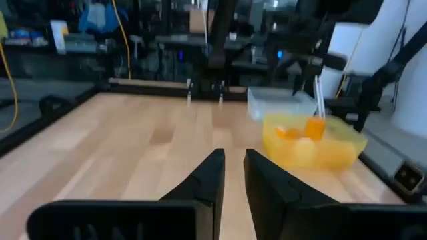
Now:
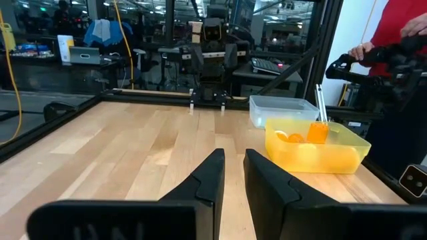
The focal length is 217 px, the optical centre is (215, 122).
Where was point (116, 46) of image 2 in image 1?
[112, 33]
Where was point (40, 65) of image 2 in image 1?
[34, 52]
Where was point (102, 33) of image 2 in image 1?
[97, 19]
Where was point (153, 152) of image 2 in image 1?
[150, 147]
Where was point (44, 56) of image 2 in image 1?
[38, 44]
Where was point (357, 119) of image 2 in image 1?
[355, 111]
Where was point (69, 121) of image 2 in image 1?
[66, 114]
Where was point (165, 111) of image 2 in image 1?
[162, 103]
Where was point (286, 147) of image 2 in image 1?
[283, 143]
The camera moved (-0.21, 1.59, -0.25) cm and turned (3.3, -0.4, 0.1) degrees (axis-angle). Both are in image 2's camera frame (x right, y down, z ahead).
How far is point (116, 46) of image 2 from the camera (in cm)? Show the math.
Match in image 1: (112, 33)
Lens distortion: small
With the camera's turn undone = (112, 33) rotated by (-3.3, 0.4, -0.1) degrees = (116, 48)
Disparity in y = 48 − 46 = 2 px, too small to triangulate
Estimated depth ≈ 268.9 cm
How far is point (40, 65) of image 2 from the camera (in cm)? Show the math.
Match in image 1: (34, 52)
Lens distortion: small
With the camera's turn undone = (34, 52) rotated by (-3.3, 0.4, -0.1) degrees = (39, 66)
Disparity in x = 39 − 40 = -1 px, too small to triangulate
Estimated depth ≈ 181.4 cm
